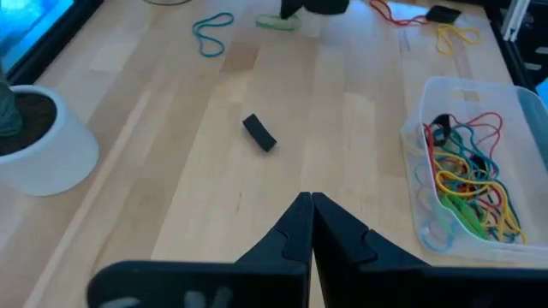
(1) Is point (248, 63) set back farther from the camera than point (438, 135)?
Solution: Yes.
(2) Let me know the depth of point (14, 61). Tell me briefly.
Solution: Approximately 14.5 inches.
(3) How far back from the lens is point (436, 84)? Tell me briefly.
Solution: It's about 13.0 inches away.
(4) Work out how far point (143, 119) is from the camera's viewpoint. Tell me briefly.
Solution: 14.2 inches, roughly.
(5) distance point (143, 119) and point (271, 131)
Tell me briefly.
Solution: ~6.6 inches
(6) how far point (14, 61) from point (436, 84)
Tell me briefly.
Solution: Close to 21.5 inches.
